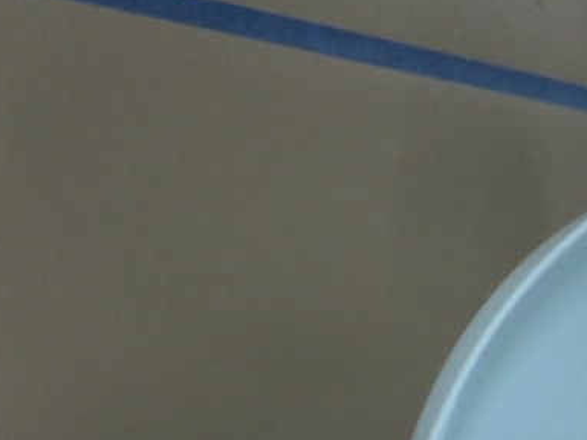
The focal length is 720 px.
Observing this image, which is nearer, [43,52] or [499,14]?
[43,52]

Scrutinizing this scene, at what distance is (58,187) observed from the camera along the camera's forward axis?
224 mm

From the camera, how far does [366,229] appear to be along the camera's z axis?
0.826ft

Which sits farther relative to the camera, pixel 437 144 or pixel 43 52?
pixel 437 144

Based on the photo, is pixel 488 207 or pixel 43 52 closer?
pixel 43 52

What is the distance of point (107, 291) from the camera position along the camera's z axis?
0.755 feet

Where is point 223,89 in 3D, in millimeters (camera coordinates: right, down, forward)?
(-22, -42, 235)

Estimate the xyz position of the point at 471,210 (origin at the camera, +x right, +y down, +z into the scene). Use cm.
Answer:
(6.6, -0.4, 26.2)

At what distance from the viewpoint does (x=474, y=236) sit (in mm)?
263

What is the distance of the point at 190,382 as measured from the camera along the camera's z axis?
0.782 feet

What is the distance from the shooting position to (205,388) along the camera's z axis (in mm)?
240

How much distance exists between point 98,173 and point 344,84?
8.6 cm

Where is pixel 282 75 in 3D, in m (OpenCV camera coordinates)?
(-0.004, -0.048, 0.240)

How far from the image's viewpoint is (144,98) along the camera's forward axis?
0.752 feet

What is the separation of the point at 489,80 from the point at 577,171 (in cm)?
5.2

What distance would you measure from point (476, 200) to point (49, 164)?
147 millimetres

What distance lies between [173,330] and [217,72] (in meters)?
0.085

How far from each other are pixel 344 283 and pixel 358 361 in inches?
1.13

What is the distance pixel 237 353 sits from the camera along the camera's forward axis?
9.53 inches

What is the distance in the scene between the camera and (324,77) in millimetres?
244

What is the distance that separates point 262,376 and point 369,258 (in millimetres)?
55
